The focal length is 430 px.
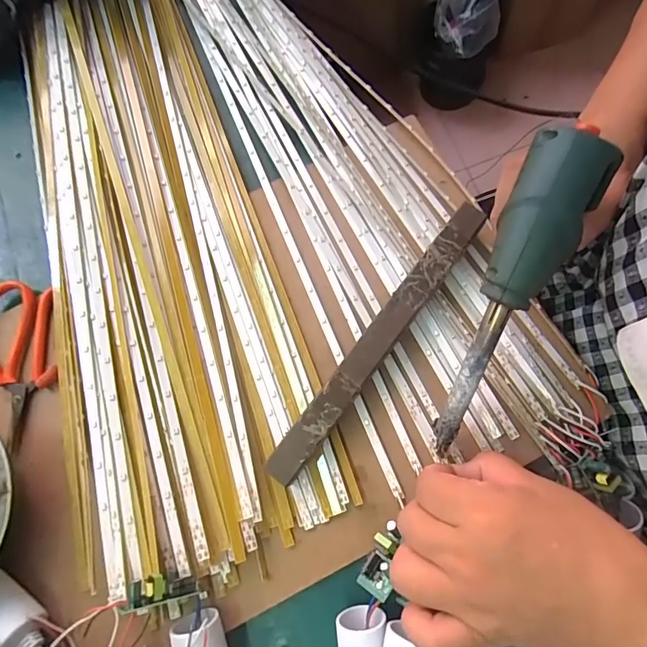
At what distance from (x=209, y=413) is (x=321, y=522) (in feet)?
0.328

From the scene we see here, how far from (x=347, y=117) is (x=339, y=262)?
0.117 meters

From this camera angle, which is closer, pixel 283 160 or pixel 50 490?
pixel 50 490

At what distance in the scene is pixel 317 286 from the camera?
0.310 metres

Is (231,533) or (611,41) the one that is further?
(611,41)

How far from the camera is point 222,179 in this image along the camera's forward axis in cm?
34.1

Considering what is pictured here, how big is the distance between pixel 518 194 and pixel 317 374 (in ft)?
0.534

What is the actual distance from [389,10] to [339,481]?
1.292m

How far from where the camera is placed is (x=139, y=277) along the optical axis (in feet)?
1.041

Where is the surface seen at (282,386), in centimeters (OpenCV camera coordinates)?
(-2.6, 4.3, 29.0)

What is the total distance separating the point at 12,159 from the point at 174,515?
315mm

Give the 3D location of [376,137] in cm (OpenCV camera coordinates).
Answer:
(4.2, -13.9, 32.9)

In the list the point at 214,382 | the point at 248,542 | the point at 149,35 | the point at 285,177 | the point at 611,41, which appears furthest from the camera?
the point at 611,41

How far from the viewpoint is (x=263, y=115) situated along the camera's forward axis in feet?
1.156

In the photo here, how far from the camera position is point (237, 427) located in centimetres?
27.9

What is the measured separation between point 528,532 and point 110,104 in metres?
0.411

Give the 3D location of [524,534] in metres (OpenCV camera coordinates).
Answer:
(0.091, 0.095, 0.178)

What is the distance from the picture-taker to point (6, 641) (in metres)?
0.251

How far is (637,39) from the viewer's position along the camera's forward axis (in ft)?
0.898

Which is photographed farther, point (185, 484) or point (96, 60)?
point (96, 60)

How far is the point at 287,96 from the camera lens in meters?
0.351

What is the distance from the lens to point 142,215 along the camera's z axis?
0.336m

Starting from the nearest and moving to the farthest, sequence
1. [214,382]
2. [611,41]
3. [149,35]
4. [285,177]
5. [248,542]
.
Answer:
[248,542] → [214,382] → [285,177] → [149,35] → [611,41]
